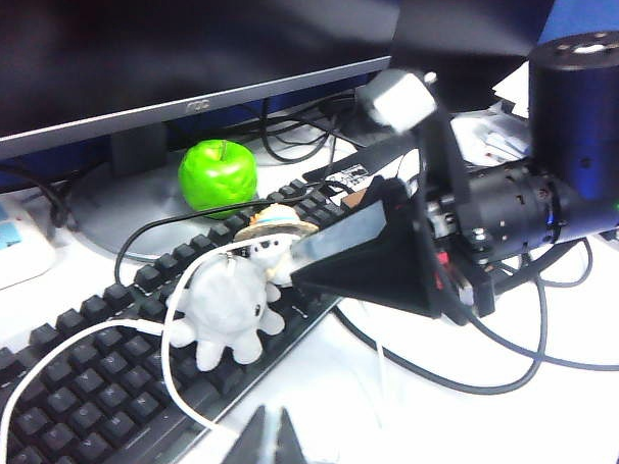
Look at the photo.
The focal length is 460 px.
Quick one: depth of the green apple near (219,175)?

~46.0 cm

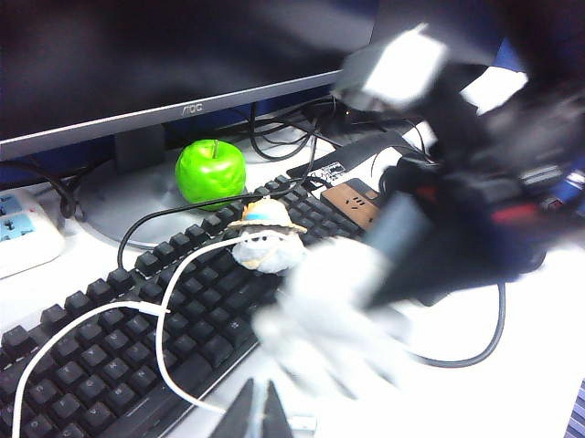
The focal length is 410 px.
Quick one: depth of the green apple near (210,172)?

~45.6 cm

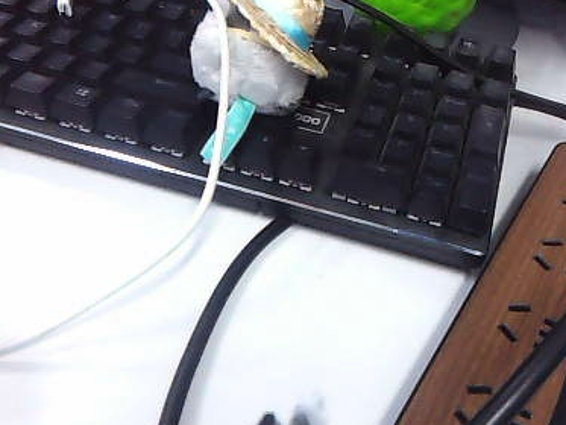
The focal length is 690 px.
Quick one: depth of the black keyboard near (81,62)?

~35.5 cm

